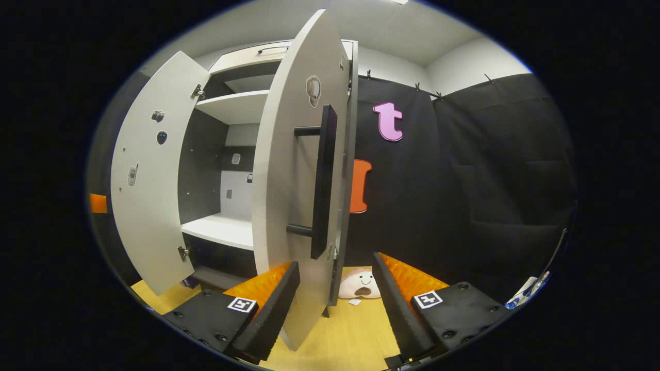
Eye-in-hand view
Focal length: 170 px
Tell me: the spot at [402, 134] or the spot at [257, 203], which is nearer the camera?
spot at [257, 203]
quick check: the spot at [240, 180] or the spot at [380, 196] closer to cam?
spot at [240, 180]
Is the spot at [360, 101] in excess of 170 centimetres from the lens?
no
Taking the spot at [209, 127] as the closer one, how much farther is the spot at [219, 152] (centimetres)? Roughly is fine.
12
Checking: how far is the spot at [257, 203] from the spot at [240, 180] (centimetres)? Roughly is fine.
60
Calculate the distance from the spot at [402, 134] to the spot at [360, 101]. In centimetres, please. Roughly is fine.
35
